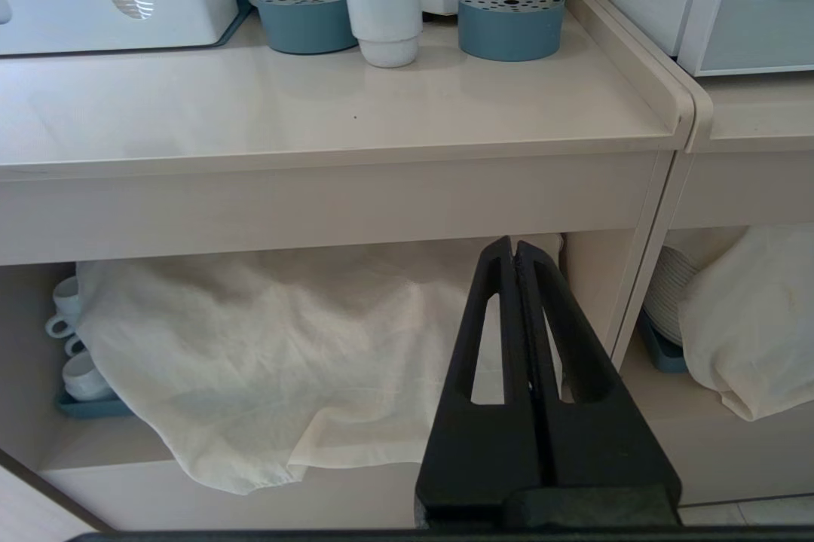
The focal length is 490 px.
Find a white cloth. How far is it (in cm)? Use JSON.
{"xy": [271, 352], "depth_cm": 69.2}
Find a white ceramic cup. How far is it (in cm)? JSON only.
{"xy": [87, 386], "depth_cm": 72.8}
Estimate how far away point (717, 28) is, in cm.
44.3
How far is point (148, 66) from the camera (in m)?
0.522
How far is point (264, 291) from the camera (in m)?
0.673
